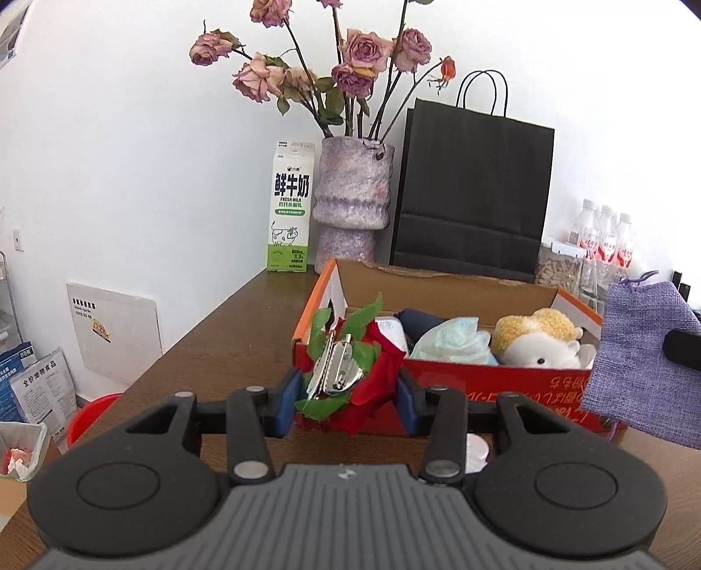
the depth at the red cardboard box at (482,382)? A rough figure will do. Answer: 20cm.
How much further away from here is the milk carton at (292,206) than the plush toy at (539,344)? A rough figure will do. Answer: 28cm.
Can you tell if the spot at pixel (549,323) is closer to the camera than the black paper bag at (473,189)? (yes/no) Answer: Yes.
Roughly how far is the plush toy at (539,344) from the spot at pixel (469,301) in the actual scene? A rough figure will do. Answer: 16cm.
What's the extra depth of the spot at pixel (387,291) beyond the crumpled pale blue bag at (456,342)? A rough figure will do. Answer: 21cm.
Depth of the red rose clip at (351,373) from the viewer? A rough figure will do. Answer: 13cm.
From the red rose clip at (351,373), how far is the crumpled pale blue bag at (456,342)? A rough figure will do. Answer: 10cm.
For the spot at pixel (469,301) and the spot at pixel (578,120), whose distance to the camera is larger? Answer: The spot at pixel (578,120).
